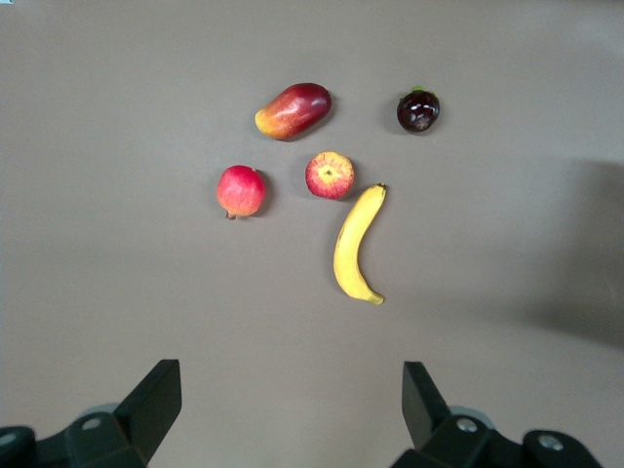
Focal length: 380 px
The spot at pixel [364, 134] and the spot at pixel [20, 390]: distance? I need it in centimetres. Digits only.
83.4
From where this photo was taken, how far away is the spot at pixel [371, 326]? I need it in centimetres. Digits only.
63.4
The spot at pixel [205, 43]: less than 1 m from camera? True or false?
True
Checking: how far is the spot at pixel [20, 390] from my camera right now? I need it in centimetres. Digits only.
75.5
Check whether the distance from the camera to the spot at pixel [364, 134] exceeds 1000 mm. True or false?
False
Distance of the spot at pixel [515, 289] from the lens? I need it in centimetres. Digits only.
59.3
